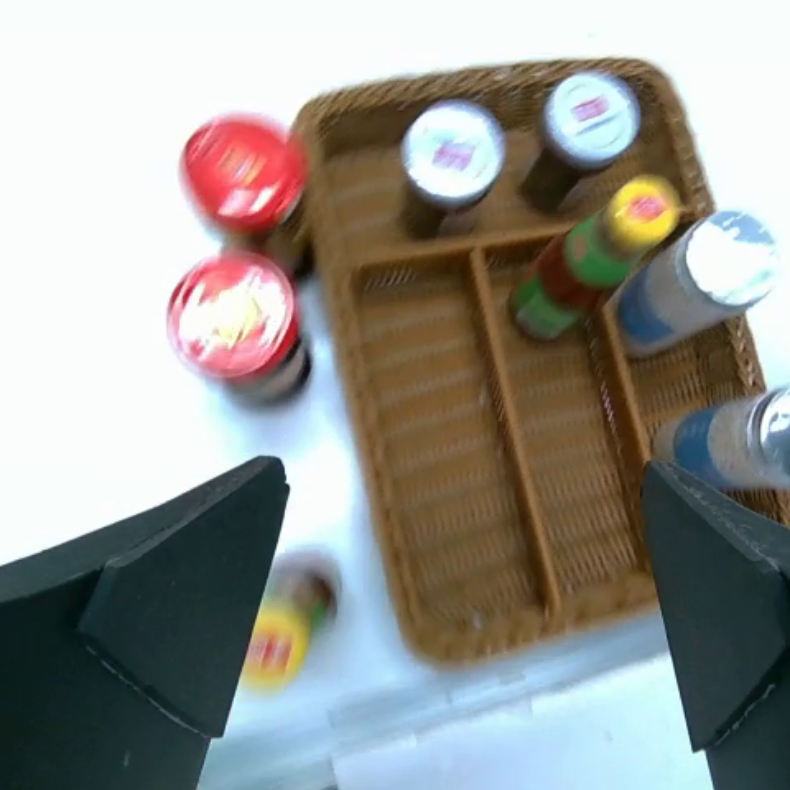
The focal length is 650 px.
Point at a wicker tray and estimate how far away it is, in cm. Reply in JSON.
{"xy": [504, 443], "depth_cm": 47.3}
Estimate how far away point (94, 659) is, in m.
0.081
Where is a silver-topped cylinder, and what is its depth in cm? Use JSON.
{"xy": [782, 436], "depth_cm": 35.7}
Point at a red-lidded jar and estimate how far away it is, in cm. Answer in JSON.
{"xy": [234, 311], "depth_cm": 33.3}
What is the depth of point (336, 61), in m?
0.507
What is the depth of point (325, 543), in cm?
45.6
